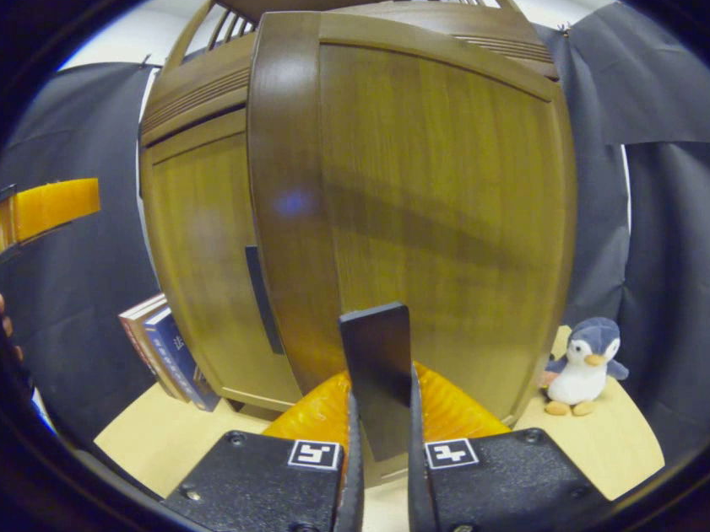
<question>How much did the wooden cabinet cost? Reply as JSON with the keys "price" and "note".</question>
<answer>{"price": null, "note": "The cabinet's price can't be told from the photo."}</answer>
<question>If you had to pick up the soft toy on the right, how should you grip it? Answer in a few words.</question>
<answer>Gently, around its body.</answer>
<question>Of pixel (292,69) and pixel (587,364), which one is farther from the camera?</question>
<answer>Looking at pixel (587,364) and pixel (292,69), the one further back is pixel (587,364).</answer>
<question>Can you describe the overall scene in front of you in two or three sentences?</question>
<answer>A brown wooden cabinet stands on a light wooden surface, with books on its left and a plush toy on its right. Dark sheets hang behind it on both sides. My gripper is in the foreground, closed around a flat black piece at the front of the cabinet.</answer>
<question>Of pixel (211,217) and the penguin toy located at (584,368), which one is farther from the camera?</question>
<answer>Comparing pixel (211,217) and the penguin toy located at (584,368), the more distant object is the penguin toy located at (584,368).</answer>
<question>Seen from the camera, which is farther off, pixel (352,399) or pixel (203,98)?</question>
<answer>Between pixel (352,399) and pixel (203,98), the one lying at greater depth is pixel (203,98).</answer>
